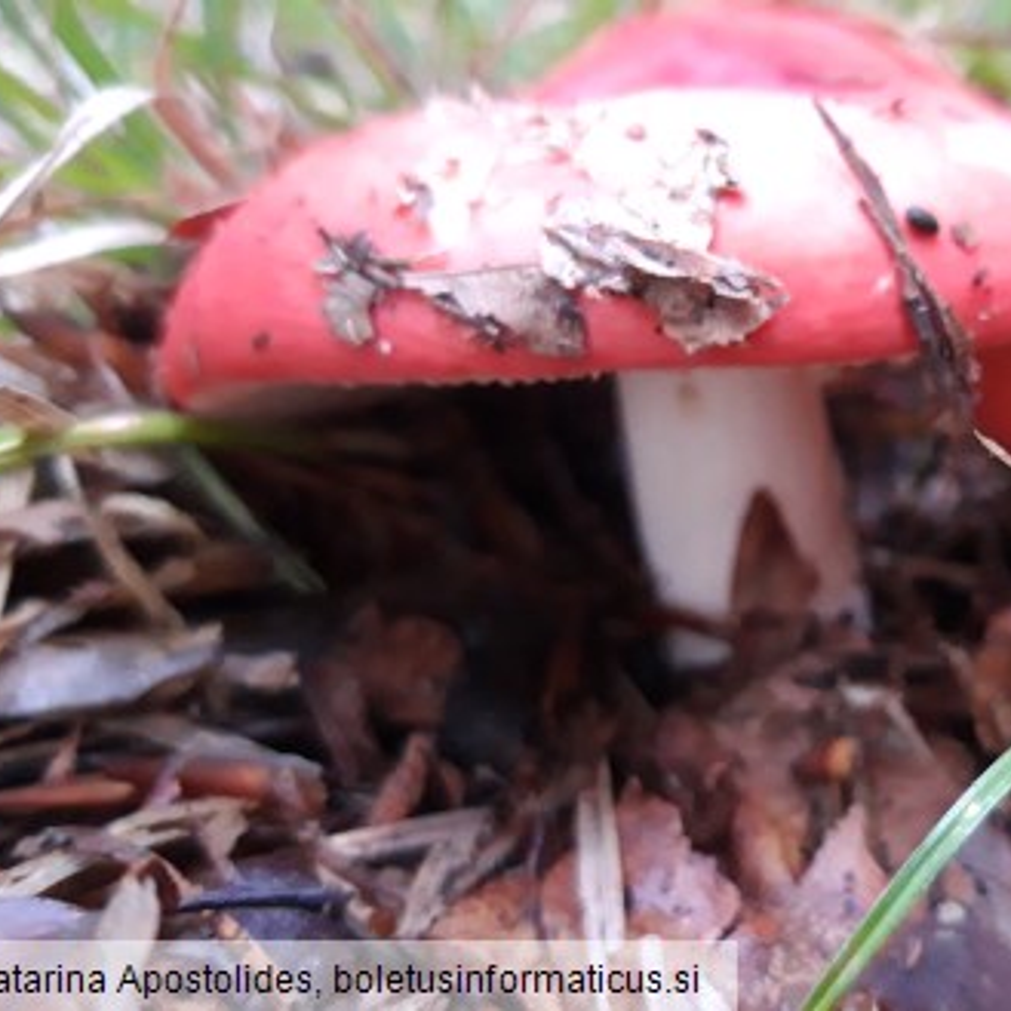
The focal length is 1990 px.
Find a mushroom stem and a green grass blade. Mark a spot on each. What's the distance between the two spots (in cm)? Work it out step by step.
Mushroom stem: pixel (723, 477), depth: about 17.8 cm
Green grass blade: pixel (981, 809), depth: about 12.8 cm
Difference in the image plane: about 2.9 cm
Depth difference = 17.8 - 12.8 = 5.0 cm
Total distance = sqrt(difference in the image plane^2 + depth difference^2) = sqrt(2.9^2 + 5.0^2) = 5.8 cm
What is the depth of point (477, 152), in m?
0.143
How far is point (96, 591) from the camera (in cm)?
16.1
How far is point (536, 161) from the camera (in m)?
0.141
